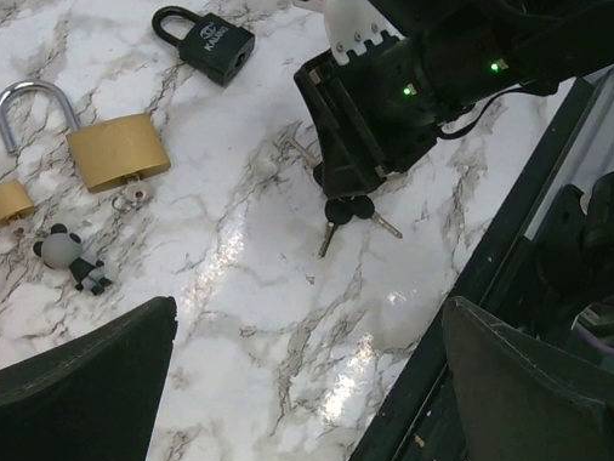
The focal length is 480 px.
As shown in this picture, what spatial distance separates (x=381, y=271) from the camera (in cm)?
42.2

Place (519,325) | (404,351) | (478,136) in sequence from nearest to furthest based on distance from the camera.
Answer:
(404,351)
(519,325)
(478,136)

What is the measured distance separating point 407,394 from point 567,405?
343mm

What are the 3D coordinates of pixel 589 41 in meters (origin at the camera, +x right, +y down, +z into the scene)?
(0.121, -0.081, 0.199)

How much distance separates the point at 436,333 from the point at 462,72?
0.788 feet

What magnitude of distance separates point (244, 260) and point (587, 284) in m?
0.30

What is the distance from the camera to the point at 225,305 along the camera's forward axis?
14.98 inches

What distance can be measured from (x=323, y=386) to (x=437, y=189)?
0.723 feet

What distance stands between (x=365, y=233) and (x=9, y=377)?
362 millimetres

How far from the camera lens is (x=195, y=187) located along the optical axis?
1.342 feet

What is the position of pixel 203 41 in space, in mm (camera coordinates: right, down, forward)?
(-91, -167, 430)

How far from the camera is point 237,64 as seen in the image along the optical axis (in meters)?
0.45

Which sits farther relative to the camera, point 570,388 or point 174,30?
point 174,30

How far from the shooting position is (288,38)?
48.5 centimetres

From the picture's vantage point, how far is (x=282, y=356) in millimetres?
377

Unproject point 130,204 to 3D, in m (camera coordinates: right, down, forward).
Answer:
(-0.142, -0.021, 0.391)

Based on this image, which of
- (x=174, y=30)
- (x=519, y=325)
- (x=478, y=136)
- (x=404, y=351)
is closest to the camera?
(x=404, y=351)

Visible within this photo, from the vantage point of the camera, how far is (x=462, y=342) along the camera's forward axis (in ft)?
0.41

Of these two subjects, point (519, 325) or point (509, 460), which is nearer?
point (509, 460)

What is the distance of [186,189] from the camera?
0.41 metres

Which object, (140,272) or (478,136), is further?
(478,136)

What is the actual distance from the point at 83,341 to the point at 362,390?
12.19 inches

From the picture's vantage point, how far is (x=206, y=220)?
0.40 metres
